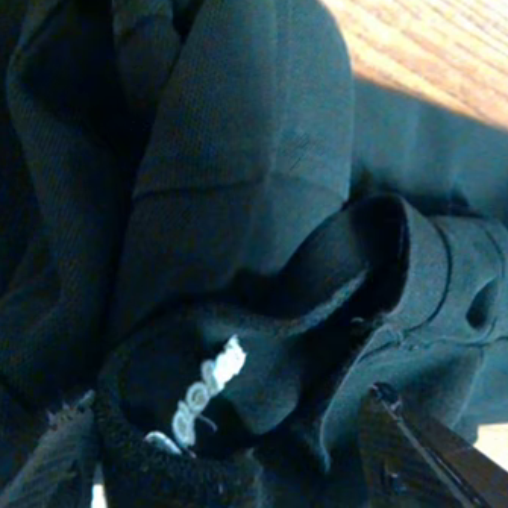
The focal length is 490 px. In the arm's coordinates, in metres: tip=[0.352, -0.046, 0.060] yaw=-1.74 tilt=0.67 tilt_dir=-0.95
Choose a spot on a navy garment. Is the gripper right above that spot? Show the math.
Navy garment: pixel (20, 243)
Where the gripper would land: (187, 383)
Gap right in the picture ≈ -0.030 m
Gap up in the picture ≈ 0.030 m
Picture right, in the arm's axes = (cos(yaw), sin(yaw)) = (cos(-1.74), sin(-1.74)) = (-0.168, -0.986)
Picture up, in the arm's axes = (-sin(yaw), cos(yaw)) = (0.986, -0.168)
Move = gap right × picture right + gap up × picture up = -0.030 × (-0.168, -0.986) + 0.030 × (0.986, -0.168) = (0.035, 0.025) m
Target = tip + move = (0.352, -0.046) + (0.035, 0.025) = (0.387, -0.021) m
Distance to move = √(0.035² + 0.025²) = 0.043 m
Lined up (within 0.02 m)? 0.043 ≥ 0.02, so no
